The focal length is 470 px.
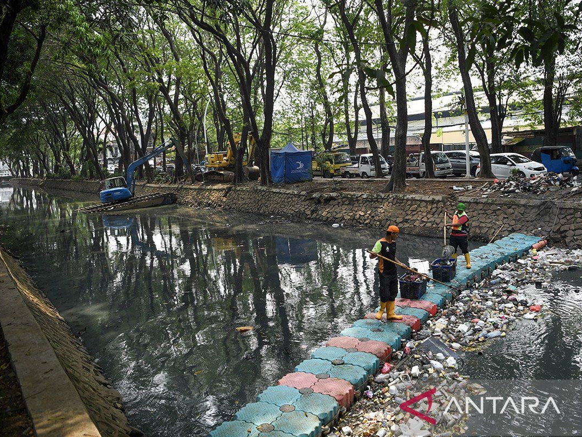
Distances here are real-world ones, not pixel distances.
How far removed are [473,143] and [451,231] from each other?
89.9 feet

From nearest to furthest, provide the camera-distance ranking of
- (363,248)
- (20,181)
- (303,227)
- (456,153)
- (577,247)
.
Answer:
1. (577,247)
2. (363,248)
3. (303,227)
4. (456,153)
5. (20,181)

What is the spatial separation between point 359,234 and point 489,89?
13127mm

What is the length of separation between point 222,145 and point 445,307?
3054 cm

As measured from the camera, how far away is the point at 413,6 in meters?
3.13

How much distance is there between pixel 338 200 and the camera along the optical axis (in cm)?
1877

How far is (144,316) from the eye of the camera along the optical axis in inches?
354

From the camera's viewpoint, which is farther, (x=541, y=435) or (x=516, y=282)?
(x=516, y=282)

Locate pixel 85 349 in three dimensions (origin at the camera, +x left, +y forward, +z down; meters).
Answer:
(3.29, 7.51, 2.09)

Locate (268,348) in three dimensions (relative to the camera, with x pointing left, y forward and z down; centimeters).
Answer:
(35, 711, 197)

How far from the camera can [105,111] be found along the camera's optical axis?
42588 mm

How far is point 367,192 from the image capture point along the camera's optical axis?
18.3 m

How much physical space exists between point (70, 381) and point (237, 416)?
170 centimetres

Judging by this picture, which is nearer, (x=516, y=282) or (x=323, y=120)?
(x=516, y=282)

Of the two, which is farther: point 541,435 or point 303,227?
point 303,227

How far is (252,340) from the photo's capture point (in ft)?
24.5

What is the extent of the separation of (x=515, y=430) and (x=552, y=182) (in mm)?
11958

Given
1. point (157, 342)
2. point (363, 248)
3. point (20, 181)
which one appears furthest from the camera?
point (20, 181)

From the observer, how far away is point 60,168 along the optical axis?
5600 cm

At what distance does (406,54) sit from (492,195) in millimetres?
6429

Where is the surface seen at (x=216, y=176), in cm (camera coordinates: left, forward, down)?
(467, 2954, -263)

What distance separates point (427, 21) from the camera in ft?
9.22

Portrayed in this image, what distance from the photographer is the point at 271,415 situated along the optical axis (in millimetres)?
4674
